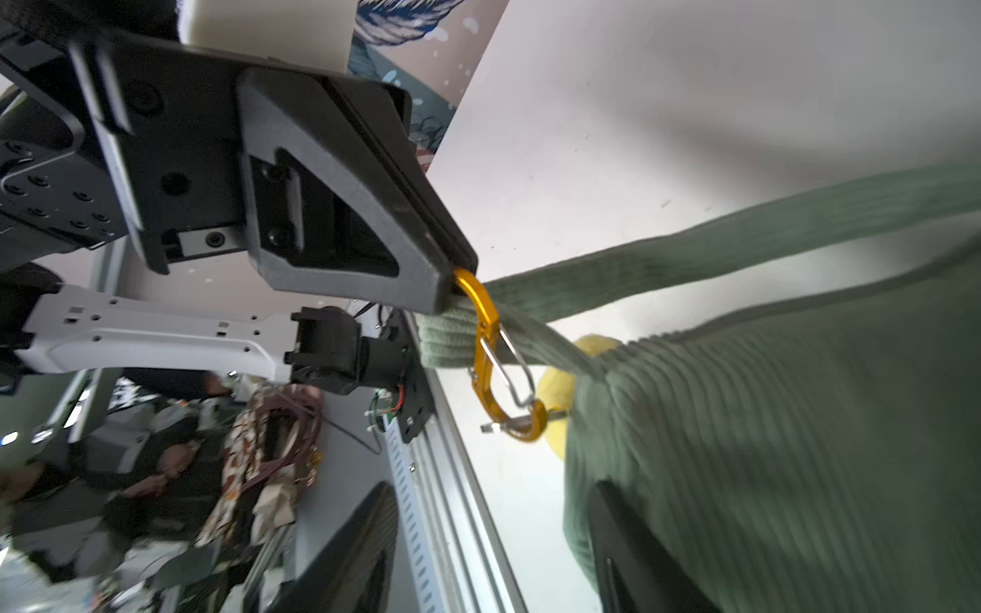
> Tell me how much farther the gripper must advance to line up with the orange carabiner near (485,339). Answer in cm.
Around 2 centimetres
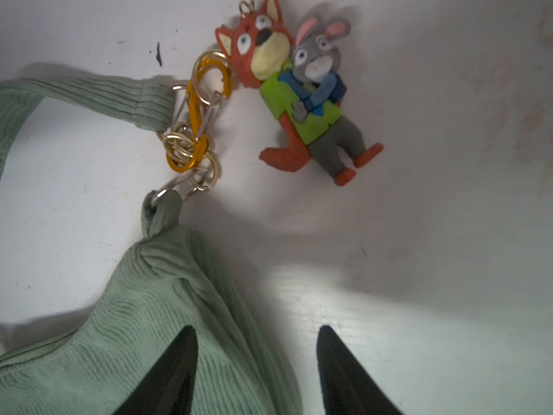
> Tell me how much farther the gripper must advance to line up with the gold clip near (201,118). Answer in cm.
Around 6 centimetres
